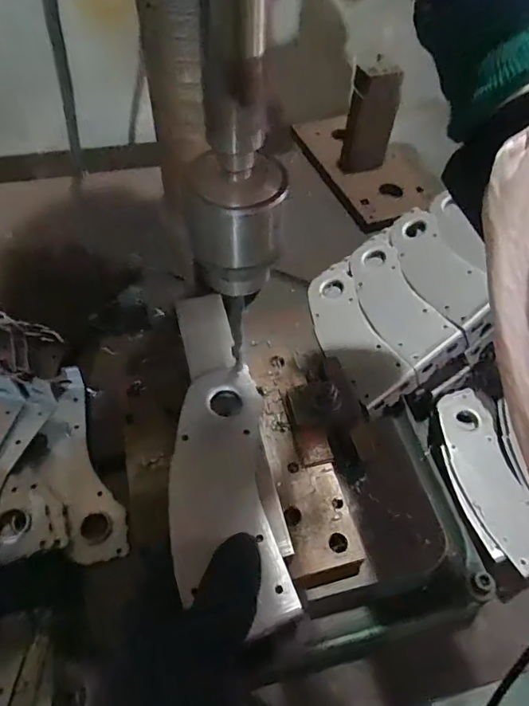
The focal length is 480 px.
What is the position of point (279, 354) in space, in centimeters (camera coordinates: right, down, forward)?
(1.5, 0.2, 50.1)

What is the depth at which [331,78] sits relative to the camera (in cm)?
114.9

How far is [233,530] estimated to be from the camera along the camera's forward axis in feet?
0.96

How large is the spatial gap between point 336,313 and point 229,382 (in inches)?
8.94

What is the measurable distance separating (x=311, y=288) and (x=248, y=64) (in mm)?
400

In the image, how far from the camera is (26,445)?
1.360ft

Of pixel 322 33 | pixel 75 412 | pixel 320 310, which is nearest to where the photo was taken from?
pixel 75 412

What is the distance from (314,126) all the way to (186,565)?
82.5cm

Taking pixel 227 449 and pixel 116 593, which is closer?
pixel 227 449

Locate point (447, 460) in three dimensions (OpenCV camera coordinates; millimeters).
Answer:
(186, 110, 490)

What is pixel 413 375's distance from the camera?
0.48 meters

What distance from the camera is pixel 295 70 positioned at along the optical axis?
1.17 metres

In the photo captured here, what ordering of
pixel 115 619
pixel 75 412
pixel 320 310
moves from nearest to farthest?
1. pixel 115 619
2. pixel 75 412
3. pixel 320 310

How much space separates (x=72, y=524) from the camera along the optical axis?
0.40m

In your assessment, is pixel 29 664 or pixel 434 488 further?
pixel 434 488

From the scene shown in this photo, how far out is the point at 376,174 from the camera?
79.8 cm

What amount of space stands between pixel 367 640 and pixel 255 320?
33.4cm

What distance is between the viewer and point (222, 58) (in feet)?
0.58

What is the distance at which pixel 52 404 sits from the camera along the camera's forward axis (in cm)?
43.8

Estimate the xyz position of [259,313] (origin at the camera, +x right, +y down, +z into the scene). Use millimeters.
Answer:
(-6, -47, 572)

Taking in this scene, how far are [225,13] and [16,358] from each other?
42.3 centimetres

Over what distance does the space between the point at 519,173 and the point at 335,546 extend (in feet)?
1.00

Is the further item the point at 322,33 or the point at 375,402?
the point at 322,33
